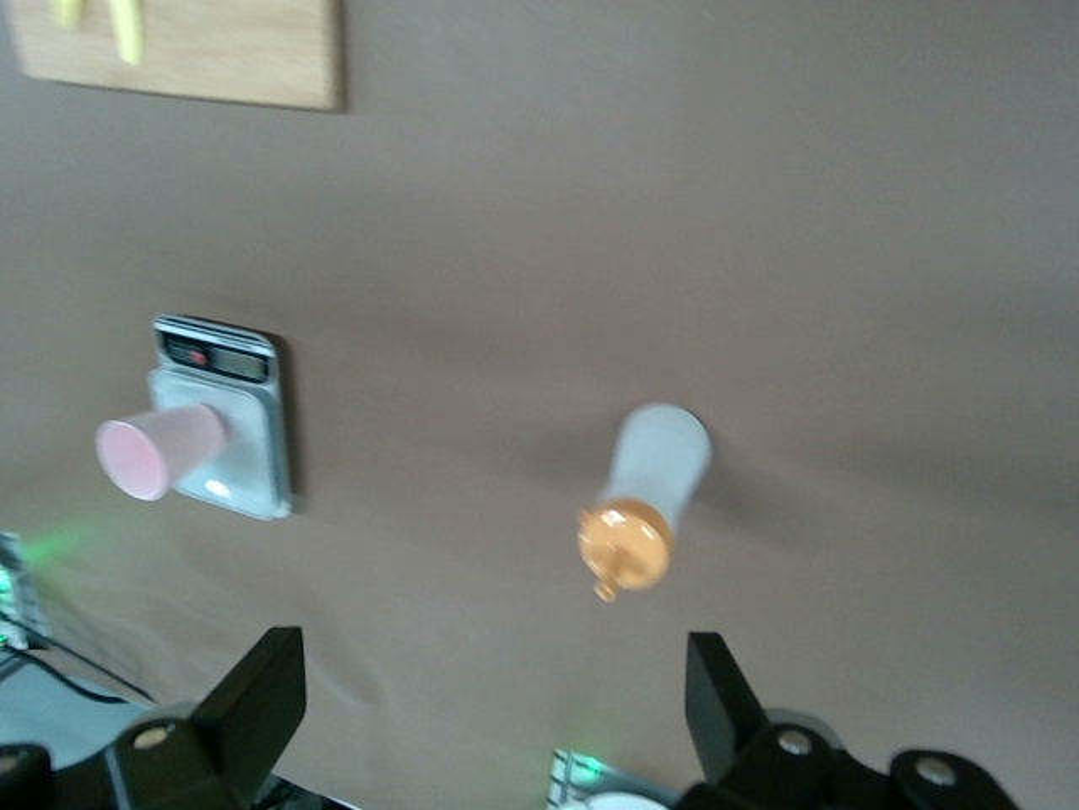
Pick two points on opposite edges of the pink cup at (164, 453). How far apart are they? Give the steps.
Actual size ≈ 6.7 cm
Edges: (155, 412), (171, 482)
Size in the image = sqrt((171 - 155)^2 + (482 - 412)^2) = 72 px
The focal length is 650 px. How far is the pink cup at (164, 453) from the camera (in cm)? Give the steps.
Depth = focal length * actual size / size in the image = 650 * 6.7 / 72 = 60.5 cm
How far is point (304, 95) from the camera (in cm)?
50.9
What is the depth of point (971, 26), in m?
0.367
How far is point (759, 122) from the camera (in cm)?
42.2
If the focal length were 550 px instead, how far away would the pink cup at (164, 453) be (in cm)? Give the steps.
Depth = focal length * actual size / size in the image = 550 * 6.7 / 72 = 51.2 cm
